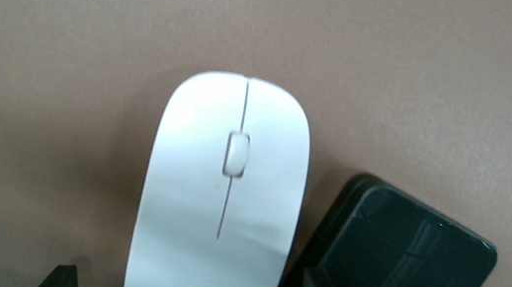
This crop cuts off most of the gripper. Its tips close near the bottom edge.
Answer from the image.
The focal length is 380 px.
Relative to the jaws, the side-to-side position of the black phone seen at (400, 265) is 8.7 centimetres to the right.
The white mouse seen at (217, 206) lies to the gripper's right.
